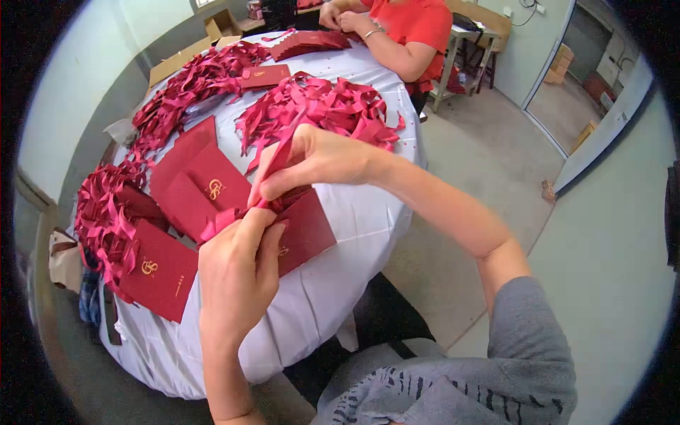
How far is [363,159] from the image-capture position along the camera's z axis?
18.9cm

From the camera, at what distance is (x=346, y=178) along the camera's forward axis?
195 mm

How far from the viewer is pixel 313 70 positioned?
1.713 feet

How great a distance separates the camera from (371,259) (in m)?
0.312

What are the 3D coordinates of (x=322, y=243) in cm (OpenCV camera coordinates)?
(-3.7, 3.8, 30.1)

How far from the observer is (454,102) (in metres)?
2.254

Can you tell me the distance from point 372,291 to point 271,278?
0.424 m

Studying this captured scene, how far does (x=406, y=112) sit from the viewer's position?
1.421 ft

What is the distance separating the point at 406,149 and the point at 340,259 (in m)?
0.235

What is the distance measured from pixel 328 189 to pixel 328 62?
0.467 meters

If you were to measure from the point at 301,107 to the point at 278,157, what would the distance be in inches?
10.72

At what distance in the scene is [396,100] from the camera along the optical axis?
45.3cm

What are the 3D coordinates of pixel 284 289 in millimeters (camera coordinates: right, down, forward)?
(-92, 104, 289)

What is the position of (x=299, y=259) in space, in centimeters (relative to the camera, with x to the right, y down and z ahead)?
(-7.1, 6.2, 29.8)

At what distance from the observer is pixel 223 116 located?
1.561 ft

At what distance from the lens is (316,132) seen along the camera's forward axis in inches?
7.21
